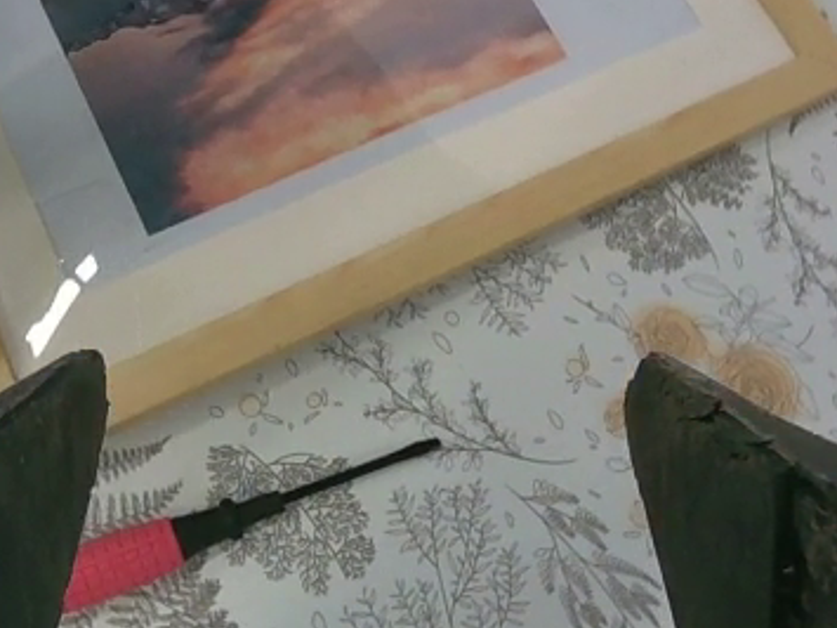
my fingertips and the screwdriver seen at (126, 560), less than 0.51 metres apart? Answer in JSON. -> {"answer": true}
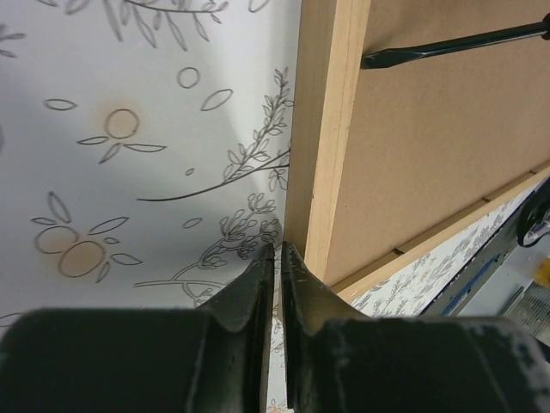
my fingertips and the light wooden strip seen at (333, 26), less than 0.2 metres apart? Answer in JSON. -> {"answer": true}
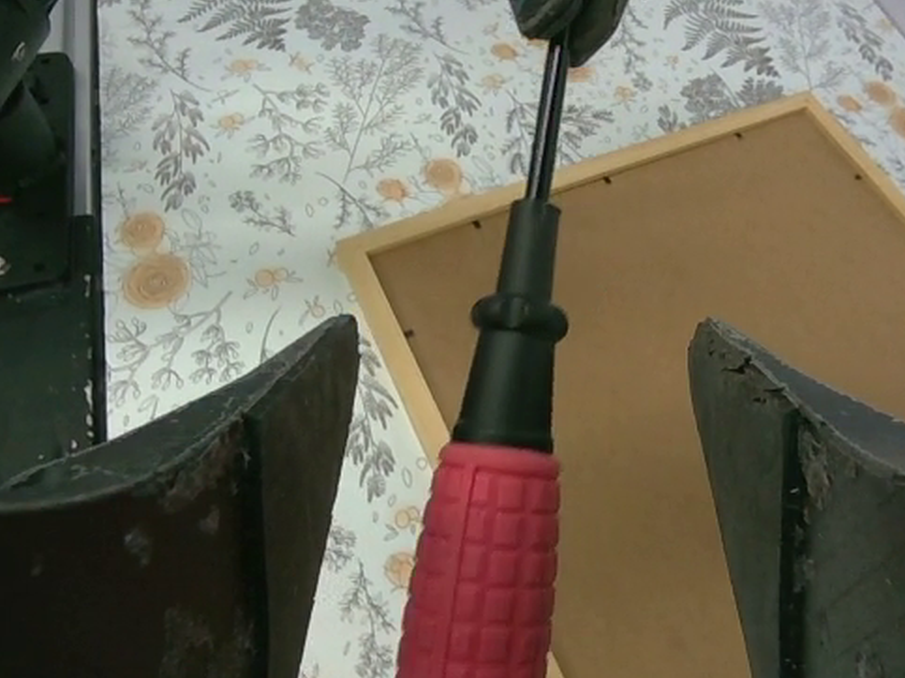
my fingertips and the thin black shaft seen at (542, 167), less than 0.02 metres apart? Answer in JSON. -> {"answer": false}
